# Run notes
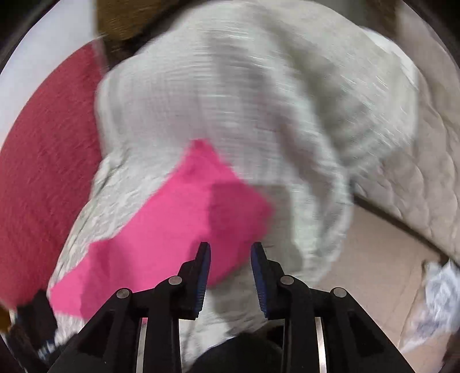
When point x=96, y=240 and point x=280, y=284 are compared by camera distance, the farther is point x=96, y=240.
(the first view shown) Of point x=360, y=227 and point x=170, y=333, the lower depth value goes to point x=170, y=333.
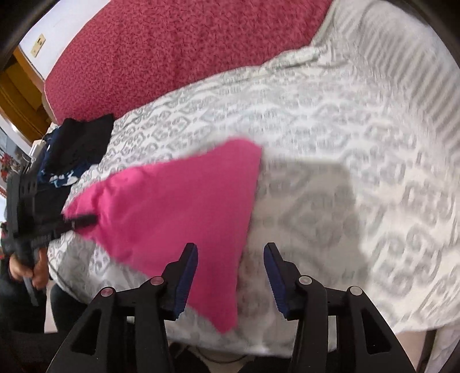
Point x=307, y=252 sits 14.1cm from the camera.
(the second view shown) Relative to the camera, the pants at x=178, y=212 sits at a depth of 19.3cm.
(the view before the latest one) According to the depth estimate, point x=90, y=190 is 47.3cm from the camera.
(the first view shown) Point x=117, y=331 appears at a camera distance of 4.2cm.
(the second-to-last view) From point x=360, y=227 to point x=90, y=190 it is 74.9cm.
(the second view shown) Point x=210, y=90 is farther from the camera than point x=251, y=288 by 24.3cm.
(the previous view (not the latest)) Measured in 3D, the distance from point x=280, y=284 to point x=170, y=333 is 5.1cm.
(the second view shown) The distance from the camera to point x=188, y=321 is 13.3cm.
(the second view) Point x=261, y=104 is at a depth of 30.3cm.
